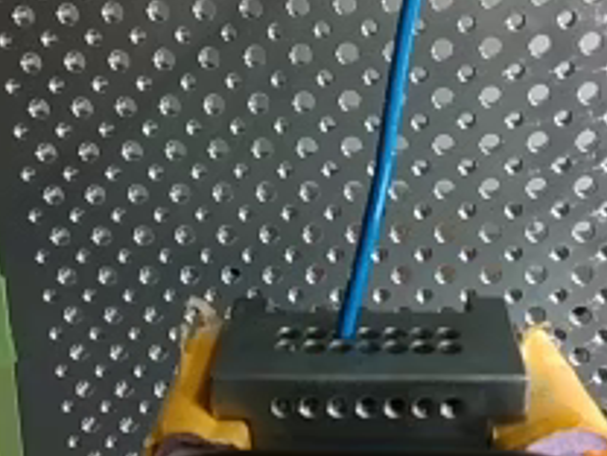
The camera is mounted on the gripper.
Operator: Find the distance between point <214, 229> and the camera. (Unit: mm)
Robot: Approx. 406mm
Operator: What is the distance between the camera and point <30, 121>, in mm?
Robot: Approx. 404mm
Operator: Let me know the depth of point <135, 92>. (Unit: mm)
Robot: Approx. 391mm
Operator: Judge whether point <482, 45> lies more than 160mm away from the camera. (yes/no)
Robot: Yes
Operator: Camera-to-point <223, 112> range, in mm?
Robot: Approx. 388mm
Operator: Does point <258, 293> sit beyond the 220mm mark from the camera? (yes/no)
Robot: Yes
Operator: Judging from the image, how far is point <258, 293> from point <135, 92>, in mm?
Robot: Approx. 106mm
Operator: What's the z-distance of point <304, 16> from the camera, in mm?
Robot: Approx. 369mm
